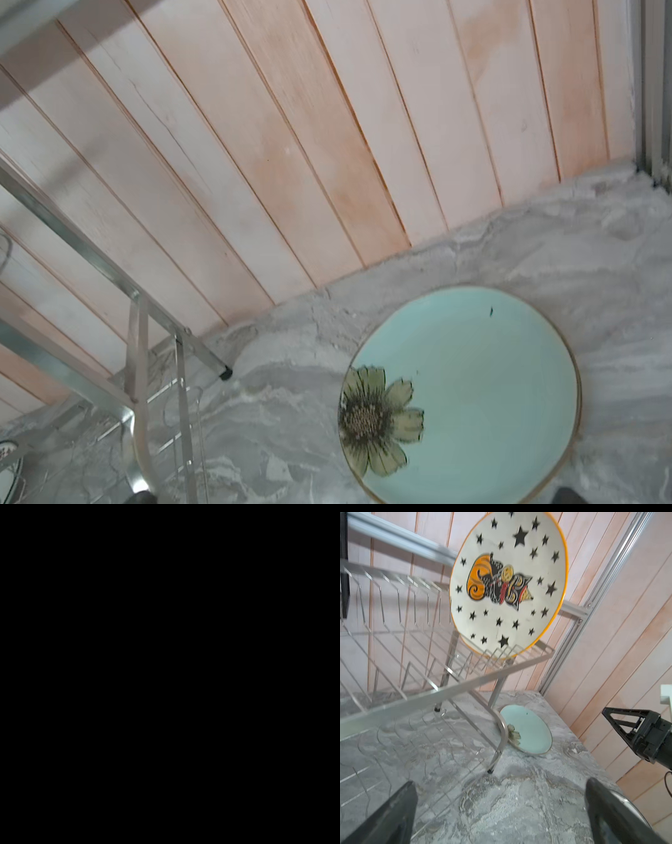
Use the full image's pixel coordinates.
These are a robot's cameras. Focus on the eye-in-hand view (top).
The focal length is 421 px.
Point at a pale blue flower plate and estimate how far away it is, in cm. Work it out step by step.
Position in the image: (469, 405)
Endpoints: (371, 496), (547, 320)
Apparent span = √((547 − 371)² + (496 − 320)²) = 249 px
Physical span ≈ 19.9 cm
Distance = focal length × physical span / apparent span = 421 × 19.9 / 249 = 33.6 cm
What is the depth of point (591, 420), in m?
0.308
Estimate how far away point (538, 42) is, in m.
0.390
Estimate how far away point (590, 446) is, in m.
0.297
